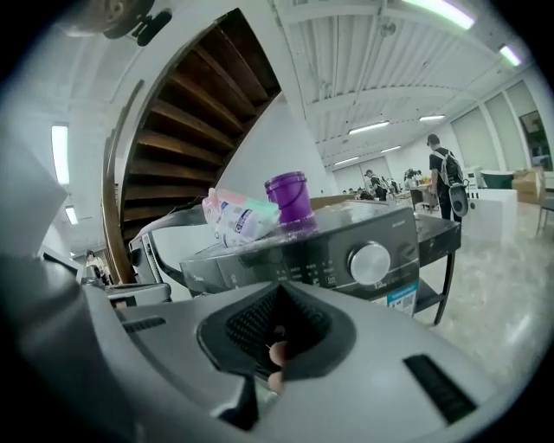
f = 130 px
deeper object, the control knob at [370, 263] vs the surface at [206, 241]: the surface at [206, 241]
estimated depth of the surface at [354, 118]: 7.8 ft
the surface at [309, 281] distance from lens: 0.6 ft
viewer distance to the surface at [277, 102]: 4.7 ft
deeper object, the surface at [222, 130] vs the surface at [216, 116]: the surface at [222, 130]
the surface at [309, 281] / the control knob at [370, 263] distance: 0.3 ft
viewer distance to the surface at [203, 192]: 5.8 ft
